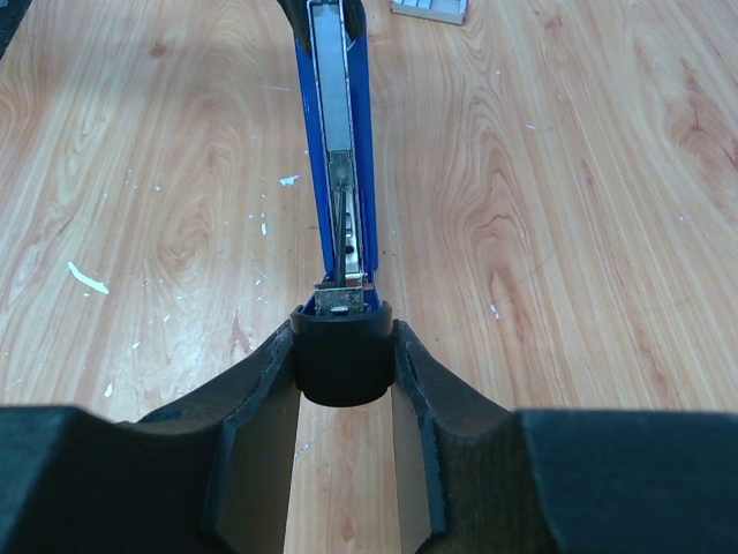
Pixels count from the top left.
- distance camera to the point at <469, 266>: 284 mm.
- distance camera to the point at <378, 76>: 364 mm.
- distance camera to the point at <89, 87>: 337 mm.
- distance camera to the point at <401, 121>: 342 mm.
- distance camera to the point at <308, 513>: 213 mm.
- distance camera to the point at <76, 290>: 258 mm.
